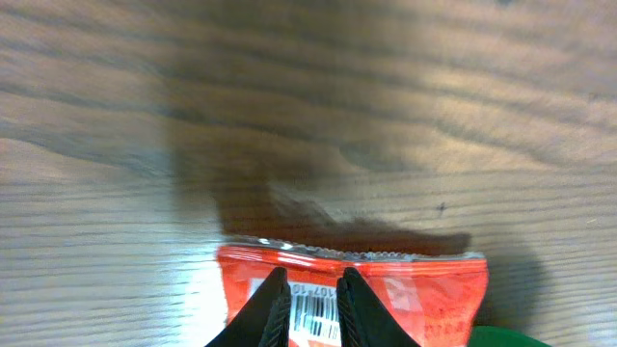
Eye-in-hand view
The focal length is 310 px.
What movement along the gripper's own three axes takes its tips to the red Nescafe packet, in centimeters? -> 5 right; 2 down; 2 forward
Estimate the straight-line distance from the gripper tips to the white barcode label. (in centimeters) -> 2
